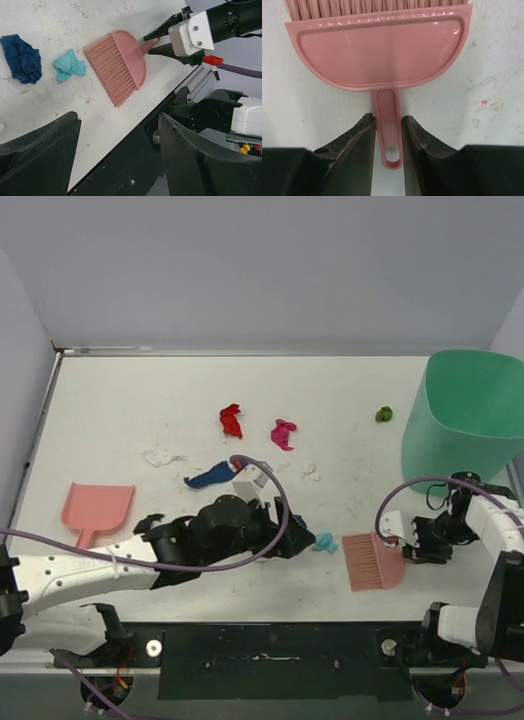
Lateral offset direction of the dark blue scrap seen at (21, 58) relative to the TCP: left or right?
Answer: left
How far into the scene is the dark blue scrap seen at (21, 58), counting from the camera?
Answer: 23.1 cm
